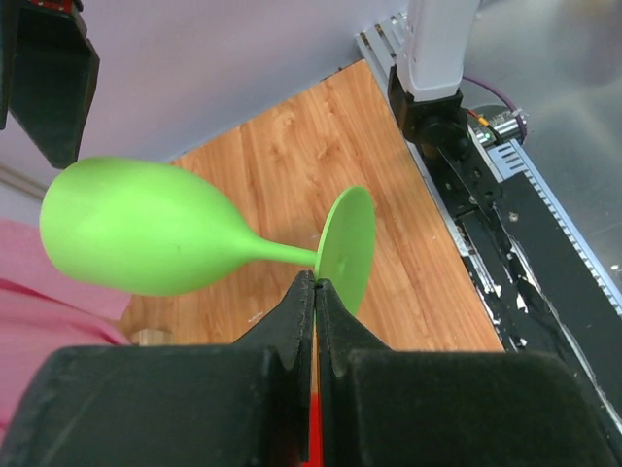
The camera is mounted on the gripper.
**Question:** Compute the depth of pixel 558,296 in camera coordinates. A rough figure will do. Reply in plain English.
**Answer:** Pixel 558,296 lies at roughly 16 inches from the camera.

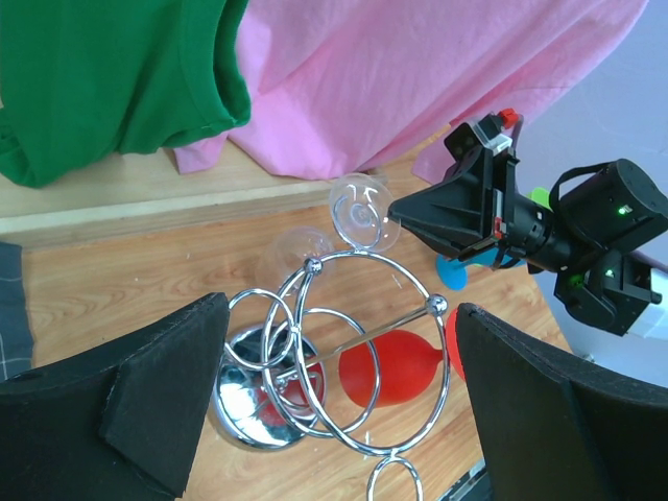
**Question:** Compute the depth of pixel 550,476 in camera coordinates. A rough figure will do. Reply in plain English.
**Answer:** Pixel 550,476 lies at roughly 3 inches from the camera.

